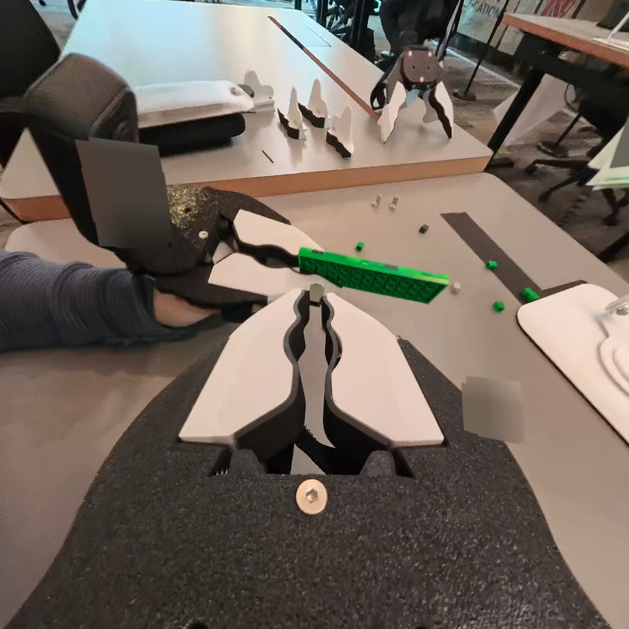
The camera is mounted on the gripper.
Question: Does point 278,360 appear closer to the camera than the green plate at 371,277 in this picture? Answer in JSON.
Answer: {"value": true}

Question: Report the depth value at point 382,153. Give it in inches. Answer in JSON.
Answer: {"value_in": 17.9}

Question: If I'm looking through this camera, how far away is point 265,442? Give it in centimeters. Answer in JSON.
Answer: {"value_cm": 6.8}

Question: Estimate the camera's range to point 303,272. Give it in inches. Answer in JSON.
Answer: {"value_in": 7.5}

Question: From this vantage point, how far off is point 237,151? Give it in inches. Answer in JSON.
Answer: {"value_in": 16.2}

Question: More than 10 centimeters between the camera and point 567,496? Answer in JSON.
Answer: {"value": true}

